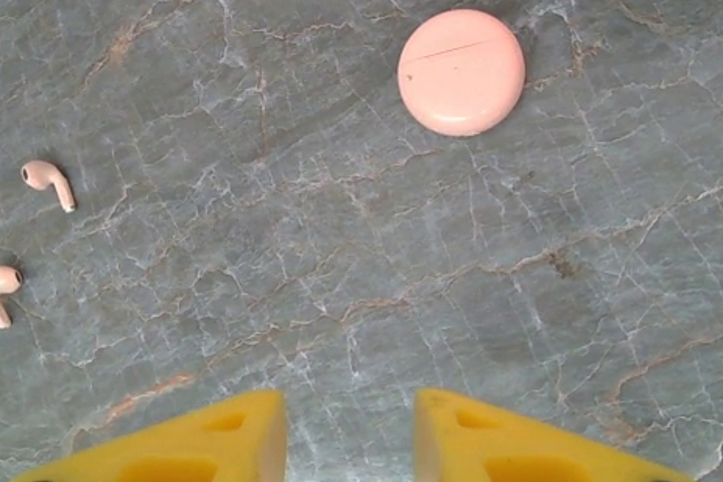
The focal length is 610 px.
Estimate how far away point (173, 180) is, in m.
0.295
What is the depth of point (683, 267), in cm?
22.3
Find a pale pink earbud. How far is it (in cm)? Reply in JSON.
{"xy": [41, 175], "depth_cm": 30.8}
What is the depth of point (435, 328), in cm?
25.1
